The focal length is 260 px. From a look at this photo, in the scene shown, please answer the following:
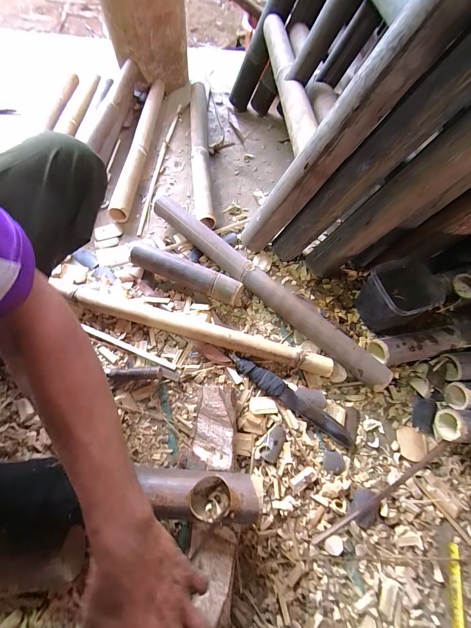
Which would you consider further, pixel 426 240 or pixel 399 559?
pixel 426 240

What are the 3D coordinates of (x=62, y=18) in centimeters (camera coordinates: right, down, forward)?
(-102.5, -175.5, 156.3)

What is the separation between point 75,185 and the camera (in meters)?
0.373

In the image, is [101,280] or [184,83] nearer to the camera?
[101,280]

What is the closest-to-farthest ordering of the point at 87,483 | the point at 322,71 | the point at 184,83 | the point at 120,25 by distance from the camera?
the point at 87,483, the point at 322,71, the point at 120,25, the point at 184,83

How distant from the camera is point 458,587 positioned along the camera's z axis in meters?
0.415

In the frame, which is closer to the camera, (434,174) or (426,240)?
(434,174)

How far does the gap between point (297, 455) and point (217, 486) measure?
0.155m

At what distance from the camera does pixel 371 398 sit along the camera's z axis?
0.531m

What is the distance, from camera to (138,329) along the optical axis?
1.886 ft

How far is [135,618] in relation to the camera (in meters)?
0.230

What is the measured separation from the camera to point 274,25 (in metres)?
0.693

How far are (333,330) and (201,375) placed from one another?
0.283 m

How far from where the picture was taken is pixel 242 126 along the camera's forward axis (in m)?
0.890

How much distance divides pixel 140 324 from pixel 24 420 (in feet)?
0.874

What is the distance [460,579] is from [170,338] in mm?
636

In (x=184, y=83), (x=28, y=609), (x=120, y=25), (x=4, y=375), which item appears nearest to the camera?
(x=28, y=609)

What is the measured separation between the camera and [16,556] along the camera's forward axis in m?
0.366

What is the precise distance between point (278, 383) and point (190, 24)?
2.098 metres

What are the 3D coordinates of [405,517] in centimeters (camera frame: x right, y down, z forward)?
(28.8, 34.4, 44.6)

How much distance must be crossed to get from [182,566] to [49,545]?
231mm

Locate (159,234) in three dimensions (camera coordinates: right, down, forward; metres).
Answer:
(-0.200, -0.209, 0.689)

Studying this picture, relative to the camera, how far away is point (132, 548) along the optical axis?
0.241 meters
